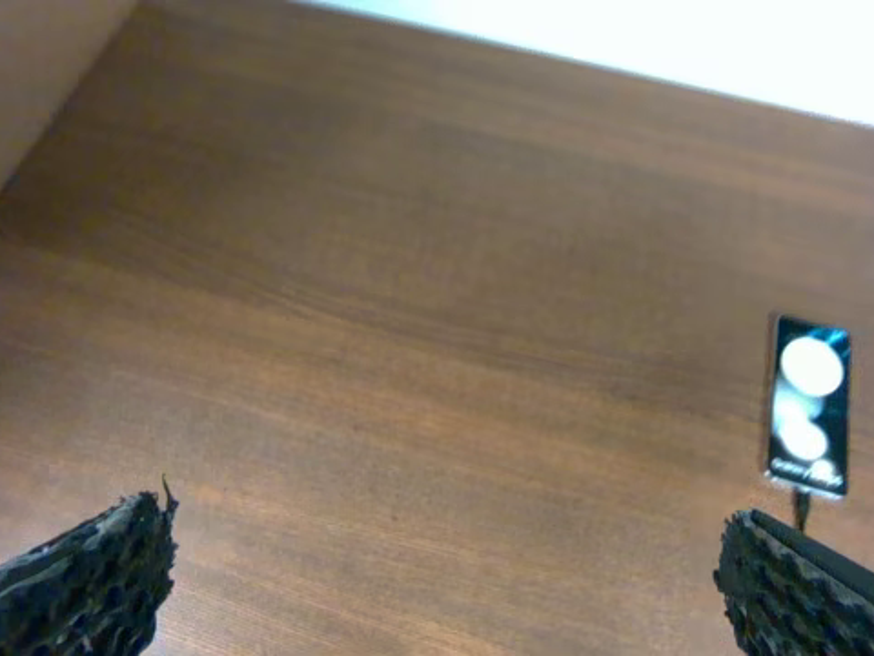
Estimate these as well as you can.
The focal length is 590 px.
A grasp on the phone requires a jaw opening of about 7 cm.
